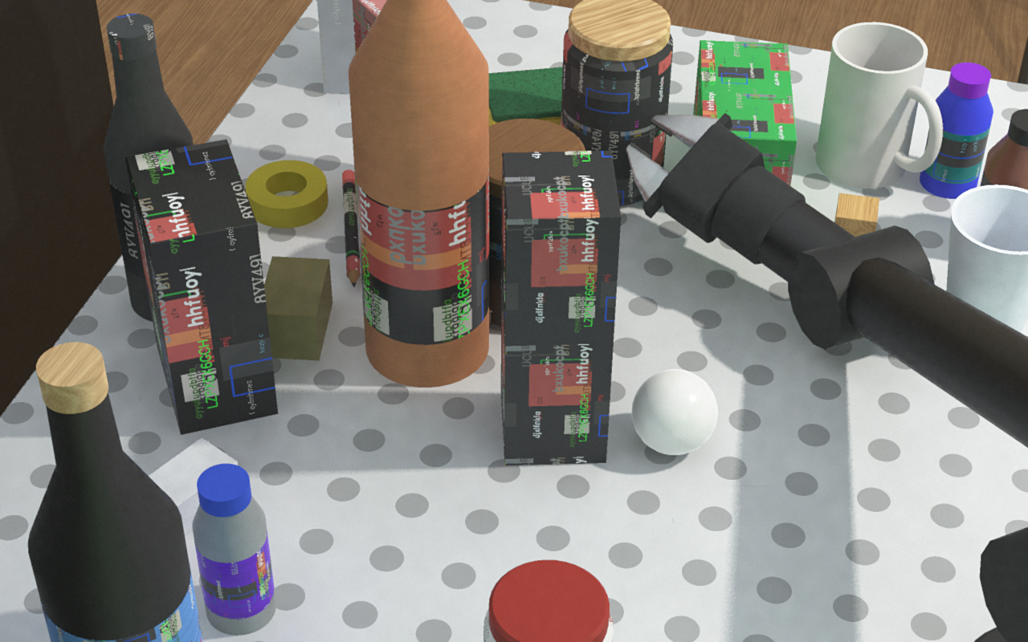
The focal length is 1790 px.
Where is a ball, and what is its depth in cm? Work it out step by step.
Location: (674, 412)
Edges: (631, 412), (717, 412)
Span in pixels = 717 - 631 = 86 px
Real span: about 5.6 cm
Distance = focal length * real span / span in pixels = 1790 * 5.6 / 86 = 116.6 cm
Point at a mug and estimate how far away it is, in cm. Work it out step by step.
Location: (875, 107)
Edges: (872, 188), (896, 26)
Span in pixels = sqrt((896 - 872)^2 + (188 - 26)^2) = 164 px
Real span: about 12.7 cm
Distance = focal length * real span / span in pixels = 1790 * 12.7 / 164 = 138.6 cm
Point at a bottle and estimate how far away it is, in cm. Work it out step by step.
Location: (960, 132)
Edges: (945, 197), (973, 63)
Span in pixels = sqrt((973 - 945)^2 + (197 - 63)^2) = 137 px
Real span: about 10.8 cm
Distance = focal length * real span / span in pixels = 1790 * 10.8 / 137 = 141.1 cm
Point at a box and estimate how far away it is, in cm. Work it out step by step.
Location: (557, 305)
Edges: (501, 308), (615, 308)
Span in pixels = 615 - 501 = 114 px
Real span: about 7.0 cm
Distance = focal length * real span / span in pixels = 1790 * 7.0 / 114 = 109.9 cm
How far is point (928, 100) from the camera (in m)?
1.350
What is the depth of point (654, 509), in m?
1.157
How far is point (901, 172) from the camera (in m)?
1.425
